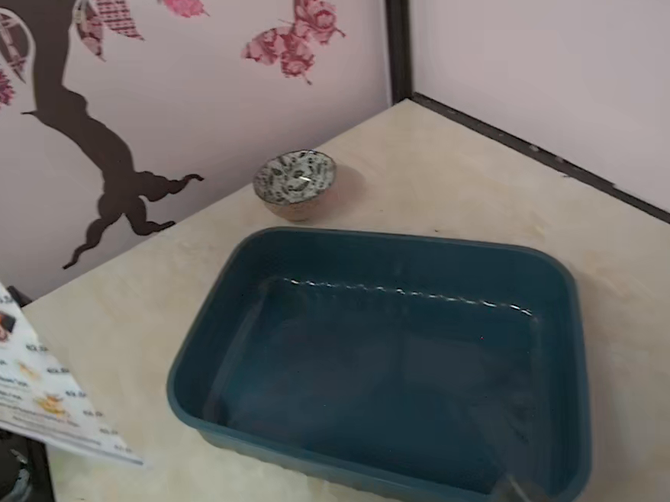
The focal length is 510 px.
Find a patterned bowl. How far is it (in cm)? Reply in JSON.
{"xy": [291, 181], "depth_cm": 75.3}
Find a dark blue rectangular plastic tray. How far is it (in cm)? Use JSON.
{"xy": [382, 359], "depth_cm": 53.1}
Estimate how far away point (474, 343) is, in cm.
51.9
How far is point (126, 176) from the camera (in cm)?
78.2
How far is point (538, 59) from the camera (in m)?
0.678
